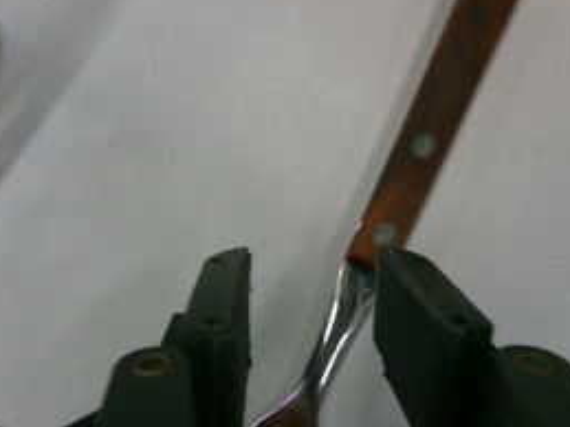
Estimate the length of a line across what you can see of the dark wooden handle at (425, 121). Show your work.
Real size: about 1.5 cm
Edge pixels: (409, 114), (455, 135)
Apparent size = sqrt((455 - 409)^2 + (135 - 114)^2) = 51 px
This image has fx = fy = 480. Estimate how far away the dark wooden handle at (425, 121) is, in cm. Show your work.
Distance = focal length * real size / apparent size = 480 * 1.5 / 51 = 14.1 cm
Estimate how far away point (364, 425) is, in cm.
13.0
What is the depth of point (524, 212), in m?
0.136
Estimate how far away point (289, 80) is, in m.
0.141
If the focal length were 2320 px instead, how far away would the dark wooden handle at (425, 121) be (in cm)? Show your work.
Distance = focal length * real size / apparent size = 2320 * 1.5 / 51 = 68.2 cm
